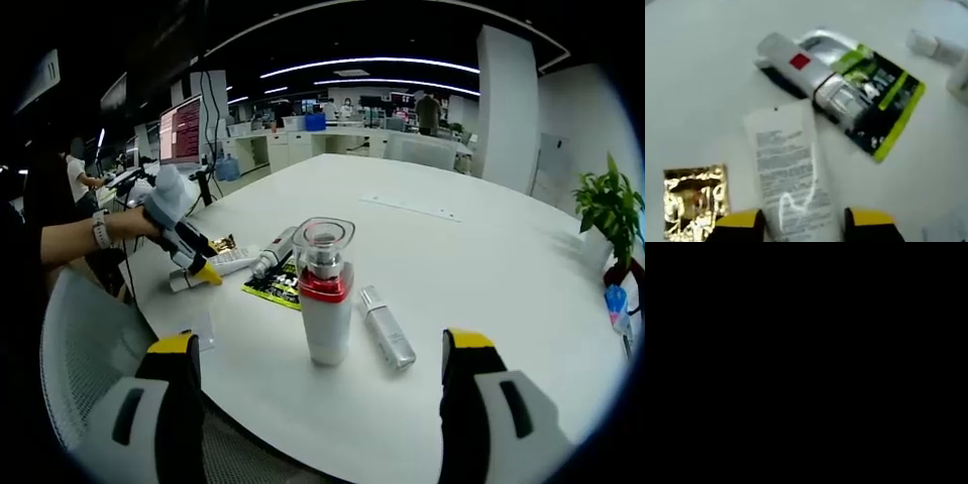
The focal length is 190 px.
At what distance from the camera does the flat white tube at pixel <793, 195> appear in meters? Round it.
0.11 meters
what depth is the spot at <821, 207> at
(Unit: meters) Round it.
0.10 meters
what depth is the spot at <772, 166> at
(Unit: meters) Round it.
0.12 meters
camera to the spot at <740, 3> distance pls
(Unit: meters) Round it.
0.30 meters
